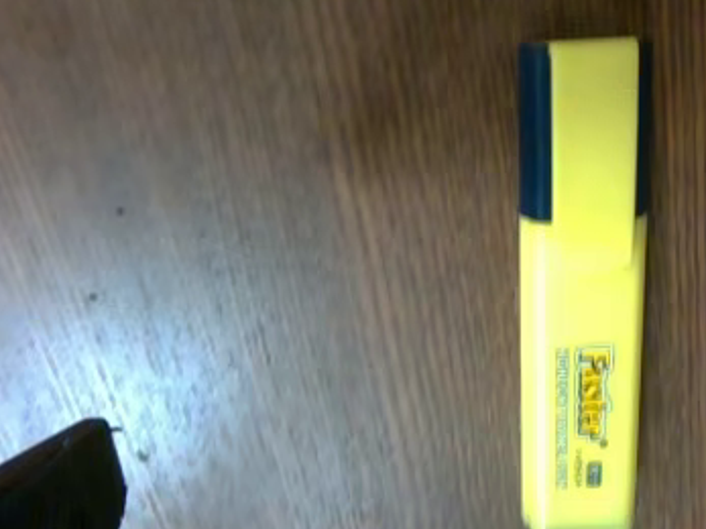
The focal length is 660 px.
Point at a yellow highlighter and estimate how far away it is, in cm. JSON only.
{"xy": [584, 78], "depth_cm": 11.7}
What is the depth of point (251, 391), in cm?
15.5
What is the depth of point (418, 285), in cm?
14.7
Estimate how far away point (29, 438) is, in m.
0.158
